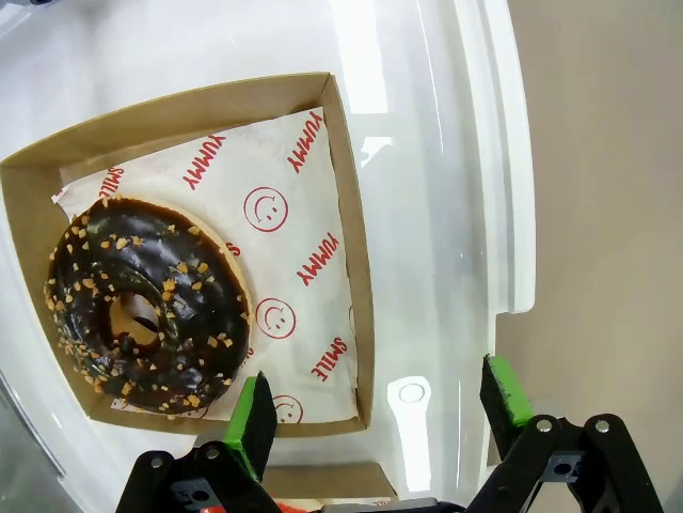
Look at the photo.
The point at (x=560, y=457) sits nine centimetres from the camera.
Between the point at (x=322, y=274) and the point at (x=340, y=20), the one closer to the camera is the point at (x=340, y=20).
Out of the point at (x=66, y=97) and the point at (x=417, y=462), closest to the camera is the point at (x=66, y=97).
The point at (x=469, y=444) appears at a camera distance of eighteen centimetres.
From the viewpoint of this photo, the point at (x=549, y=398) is nineteen centimetres away.
